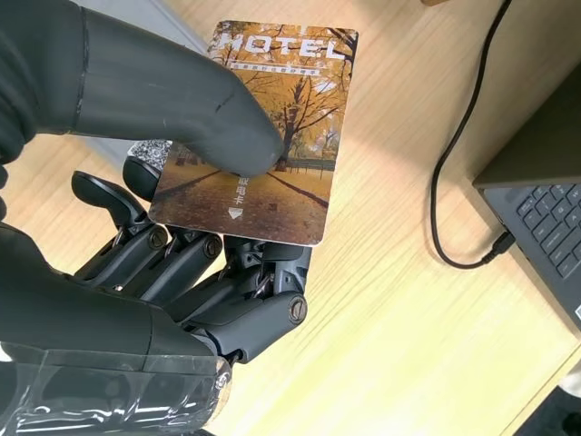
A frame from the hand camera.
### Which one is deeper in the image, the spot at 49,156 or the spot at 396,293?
The spot at 396,293

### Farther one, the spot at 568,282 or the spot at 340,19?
The spot at 568,282

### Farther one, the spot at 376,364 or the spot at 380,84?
The spot at 376,364

